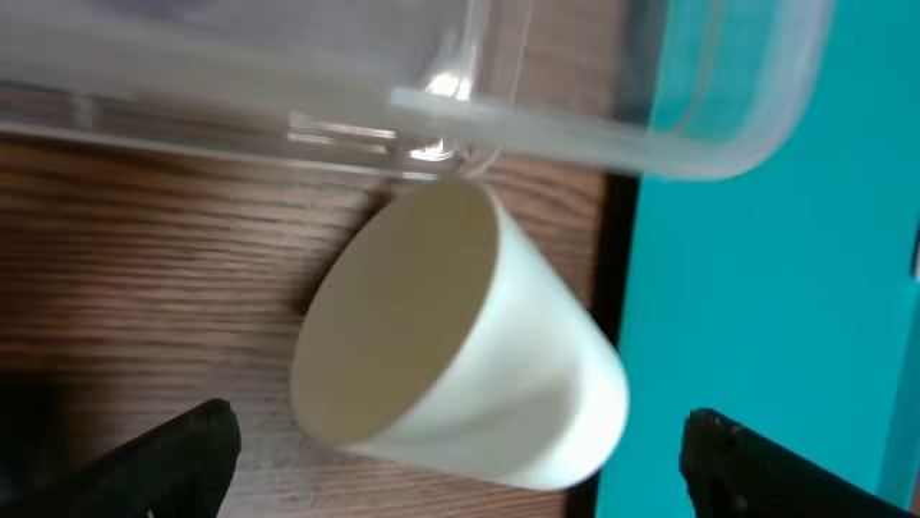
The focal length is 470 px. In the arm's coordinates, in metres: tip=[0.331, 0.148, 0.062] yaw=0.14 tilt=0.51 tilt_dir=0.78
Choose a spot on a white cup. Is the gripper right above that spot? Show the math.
White cup: at (522, 422)
Spot straight below the gripper: (450, 419)
Offset right in the picture ≈ 0.019 m
Offset up in the picture ≈ -0.006 m
Picture right, in the arm's axes = (cos(yaw), sin(yaw)) = (cos(0.14), sin(0.14)) = (0.990, 0.140)
Picture up, in the arm's axes = (-sin(yaw), cos(yaw)) = (-0.140, 0.990)
Move = offset right * picture right + offset up * picture up = 0.019 * (0.990, 0.140) + (-0.006) * (-0.140, 0.990) = (0.020, -0.003) m
Goal = tip + move = (0.331, 0.148) + (0.020, -0.003) = (0.351, 0.145) m
Distance to move = sqrt(0.020^2 + (-0.003)^2) = 0.02022 m
Lined up (within 0.02 m)? 0.02022 >= 0.02, so no
